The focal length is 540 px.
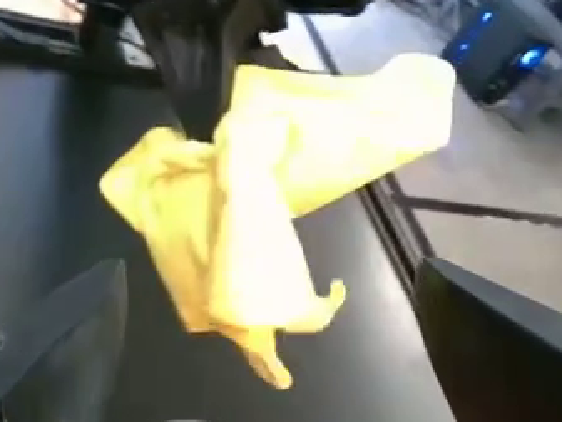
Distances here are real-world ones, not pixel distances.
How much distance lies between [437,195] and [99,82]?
2.192 meters

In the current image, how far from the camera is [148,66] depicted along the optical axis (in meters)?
0.717

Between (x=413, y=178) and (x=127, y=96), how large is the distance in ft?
6.952

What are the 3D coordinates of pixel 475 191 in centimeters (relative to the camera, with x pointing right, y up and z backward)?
(98.5, 10.0, -284.1)

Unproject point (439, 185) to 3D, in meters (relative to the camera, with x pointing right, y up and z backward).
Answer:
(0.768, 0.129, -2.723)

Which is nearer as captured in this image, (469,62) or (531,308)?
(531,308)

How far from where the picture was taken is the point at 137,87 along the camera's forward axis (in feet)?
2.366

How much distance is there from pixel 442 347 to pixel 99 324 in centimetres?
6.0

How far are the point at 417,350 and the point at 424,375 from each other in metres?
0.031

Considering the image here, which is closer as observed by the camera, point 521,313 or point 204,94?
point 521,313

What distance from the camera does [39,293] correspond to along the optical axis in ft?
1.526

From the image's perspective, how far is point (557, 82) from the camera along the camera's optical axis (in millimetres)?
3340

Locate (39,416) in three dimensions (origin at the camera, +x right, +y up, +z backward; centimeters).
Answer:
(-2.9, -2.4, -6.3)

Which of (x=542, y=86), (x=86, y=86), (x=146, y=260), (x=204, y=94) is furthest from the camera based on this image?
(x=542, y=86)

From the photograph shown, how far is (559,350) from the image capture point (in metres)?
0.073

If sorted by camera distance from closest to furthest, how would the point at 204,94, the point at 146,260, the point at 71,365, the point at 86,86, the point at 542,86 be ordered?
the point at 71,365 → the point at 204,94 → the point at 146,260 → the point at 86,86 → the point at 542,86

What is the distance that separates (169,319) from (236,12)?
0.343 m

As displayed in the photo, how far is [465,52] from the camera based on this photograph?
3.588 m

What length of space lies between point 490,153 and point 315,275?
2.874 meters

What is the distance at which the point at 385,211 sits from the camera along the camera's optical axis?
0.773 meters

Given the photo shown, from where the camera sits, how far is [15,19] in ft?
2.205

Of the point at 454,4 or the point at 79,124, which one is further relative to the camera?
the point at 454,4

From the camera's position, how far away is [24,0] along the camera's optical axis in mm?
721
